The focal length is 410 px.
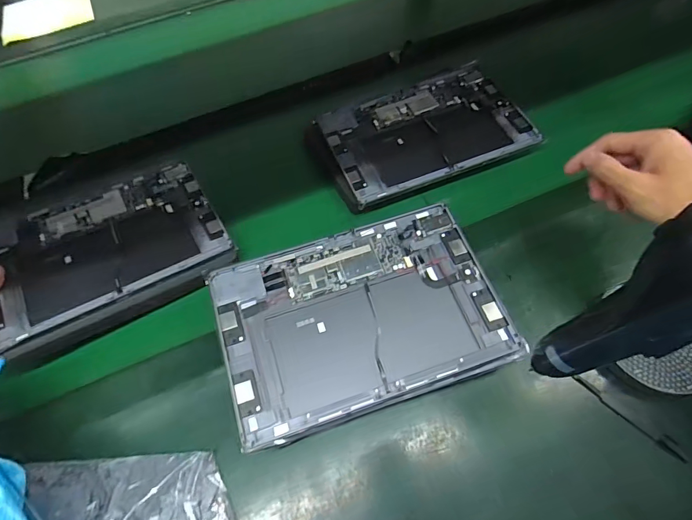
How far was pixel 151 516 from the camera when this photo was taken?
0.35 m

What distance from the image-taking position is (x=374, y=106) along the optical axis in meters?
0.56

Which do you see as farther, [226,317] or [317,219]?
[317,219]

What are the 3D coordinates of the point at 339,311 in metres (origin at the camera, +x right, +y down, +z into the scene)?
(-0.006, 0.049, 0.386)

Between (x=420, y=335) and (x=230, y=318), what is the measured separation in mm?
177

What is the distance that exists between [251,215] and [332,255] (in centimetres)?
16.6

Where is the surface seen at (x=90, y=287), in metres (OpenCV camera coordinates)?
(-0.277, 0.030, 0.441)

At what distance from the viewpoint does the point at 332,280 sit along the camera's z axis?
39.9cm

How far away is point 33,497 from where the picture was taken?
0.35 metres

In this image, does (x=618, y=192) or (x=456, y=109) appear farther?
(x=456, y=109)

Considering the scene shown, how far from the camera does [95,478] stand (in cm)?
36.1

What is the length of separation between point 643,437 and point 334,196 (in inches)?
16.00

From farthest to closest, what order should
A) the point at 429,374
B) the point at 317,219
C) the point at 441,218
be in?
the point at 317,219
the point at 441,218
the point at 429,374

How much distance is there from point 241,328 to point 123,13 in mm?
761

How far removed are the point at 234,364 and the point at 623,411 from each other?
0.37 metres

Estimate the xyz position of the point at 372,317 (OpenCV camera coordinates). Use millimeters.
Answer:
(25, 54, 384)

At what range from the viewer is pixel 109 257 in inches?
18.13

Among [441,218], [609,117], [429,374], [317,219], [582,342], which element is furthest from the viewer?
[609,117]

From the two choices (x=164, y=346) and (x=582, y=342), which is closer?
(x=582, y=342)

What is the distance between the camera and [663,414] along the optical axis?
386 millimetres

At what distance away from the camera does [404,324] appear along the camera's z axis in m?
0.38

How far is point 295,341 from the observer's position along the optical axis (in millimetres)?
375

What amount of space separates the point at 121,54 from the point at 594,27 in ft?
3.00
